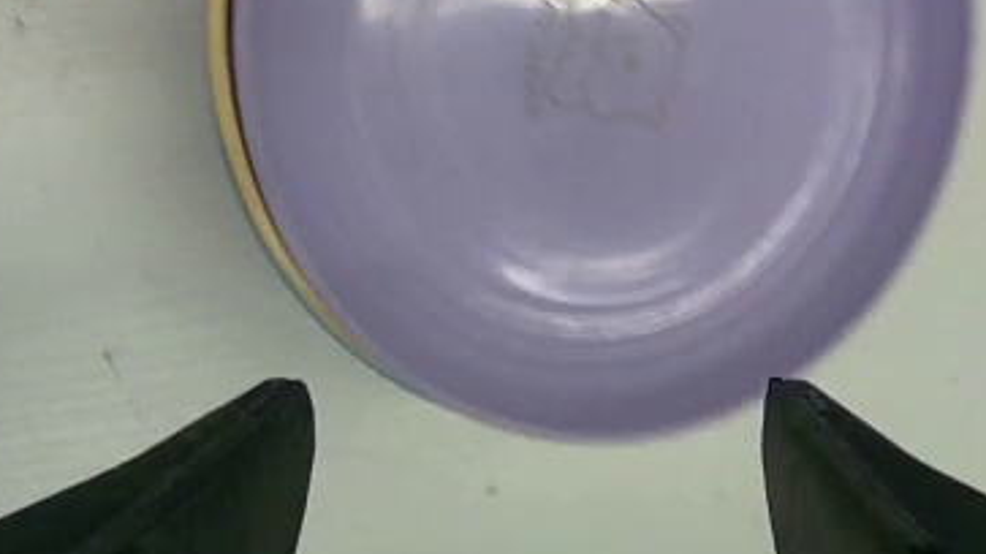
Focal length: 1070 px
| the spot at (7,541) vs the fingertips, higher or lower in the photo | lower |
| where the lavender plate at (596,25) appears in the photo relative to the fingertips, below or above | above |
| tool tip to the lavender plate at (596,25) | 0.155 m |
